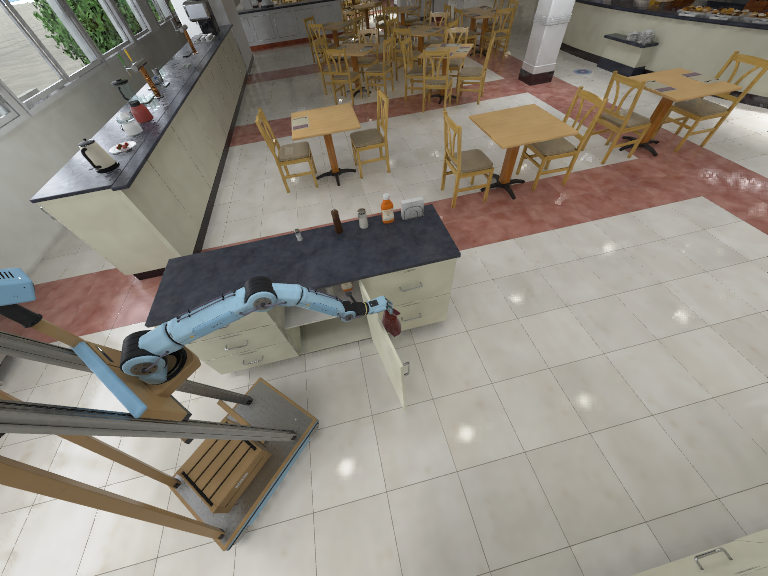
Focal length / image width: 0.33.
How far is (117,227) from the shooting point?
2.533 m

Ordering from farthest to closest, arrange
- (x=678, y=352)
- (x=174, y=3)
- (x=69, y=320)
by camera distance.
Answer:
1. (x=174, y=3)
2. (x=69, y=320)
3. (x=678, y=352)

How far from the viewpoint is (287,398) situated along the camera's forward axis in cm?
193.4

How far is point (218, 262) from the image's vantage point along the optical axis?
1799mm

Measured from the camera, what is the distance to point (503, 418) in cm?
190.0

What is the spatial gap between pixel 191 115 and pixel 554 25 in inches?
240.52

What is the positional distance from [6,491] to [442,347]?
3.143 meters

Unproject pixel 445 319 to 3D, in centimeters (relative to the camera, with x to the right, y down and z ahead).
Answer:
(49.7, 25.4, 226.3)

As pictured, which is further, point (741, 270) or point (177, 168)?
point (177, 168)

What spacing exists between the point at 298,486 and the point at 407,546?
72.1cm

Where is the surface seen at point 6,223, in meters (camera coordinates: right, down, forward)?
(-4.211, -0.720, 3.125)

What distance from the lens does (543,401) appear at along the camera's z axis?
1.945 m

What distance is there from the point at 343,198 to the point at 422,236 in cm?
219.2

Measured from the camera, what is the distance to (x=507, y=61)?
659.7cm

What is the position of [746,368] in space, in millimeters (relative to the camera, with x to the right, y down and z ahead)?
(2550, 566, 1971)

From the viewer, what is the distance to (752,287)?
2364 mm

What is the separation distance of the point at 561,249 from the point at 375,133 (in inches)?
105.51

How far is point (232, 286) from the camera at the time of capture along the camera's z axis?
1.659m

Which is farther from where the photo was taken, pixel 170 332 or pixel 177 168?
pixel 177 168

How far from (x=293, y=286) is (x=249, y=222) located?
9.603ft

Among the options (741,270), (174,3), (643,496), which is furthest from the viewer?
(174,3)

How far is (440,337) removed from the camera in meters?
2.312

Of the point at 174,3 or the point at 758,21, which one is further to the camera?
the point at 174,3
